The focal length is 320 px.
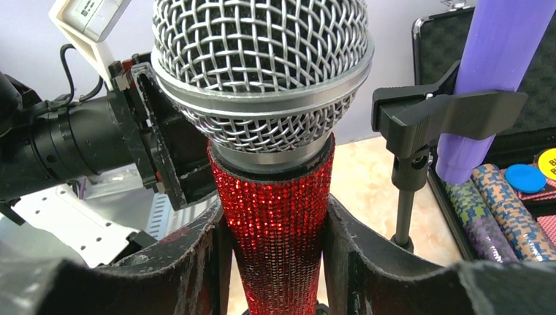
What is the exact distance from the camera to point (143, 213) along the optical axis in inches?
23.36

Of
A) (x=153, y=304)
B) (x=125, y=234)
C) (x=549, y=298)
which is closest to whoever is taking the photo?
(x=549, y=298)

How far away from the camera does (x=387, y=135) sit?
0.596 ft

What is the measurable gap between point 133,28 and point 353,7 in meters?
0.510

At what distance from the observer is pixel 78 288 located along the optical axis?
4.0 centimetres

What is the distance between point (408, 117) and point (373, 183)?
0.377 m

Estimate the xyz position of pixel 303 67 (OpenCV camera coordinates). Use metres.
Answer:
(0.005, -0.018, 0.062)

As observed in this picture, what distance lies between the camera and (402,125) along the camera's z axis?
0.165m

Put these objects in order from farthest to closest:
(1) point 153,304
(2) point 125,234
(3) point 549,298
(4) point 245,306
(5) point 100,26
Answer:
(4) point 245,306 > (2) point 125,234 > (5) point 100,26 > (1) point 153,304 > (3) point 549,298

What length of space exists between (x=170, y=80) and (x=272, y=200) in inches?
1.64

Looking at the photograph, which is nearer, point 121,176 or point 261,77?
point 261,77

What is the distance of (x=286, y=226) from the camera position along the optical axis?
0.324ft

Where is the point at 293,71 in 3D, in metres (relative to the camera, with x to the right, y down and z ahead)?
(0.003, -0.017, 0.062)

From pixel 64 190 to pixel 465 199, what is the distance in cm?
53.9

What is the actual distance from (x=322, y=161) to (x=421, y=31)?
42.5 cm

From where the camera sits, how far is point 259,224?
0.098 metres

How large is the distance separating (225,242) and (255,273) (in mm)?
18

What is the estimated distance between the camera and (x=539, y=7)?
0.139 m

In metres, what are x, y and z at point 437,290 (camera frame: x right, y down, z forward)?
(0.022, 0.019, 0.043)

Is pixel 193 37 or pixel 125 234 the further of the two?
pixel 125 234

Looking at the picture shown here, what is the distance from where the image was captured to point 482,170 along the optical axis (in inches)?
17.48

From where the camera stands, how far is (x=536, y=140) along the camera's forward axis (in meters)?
0.467

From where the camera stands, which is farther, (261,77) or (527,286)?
(261,77)
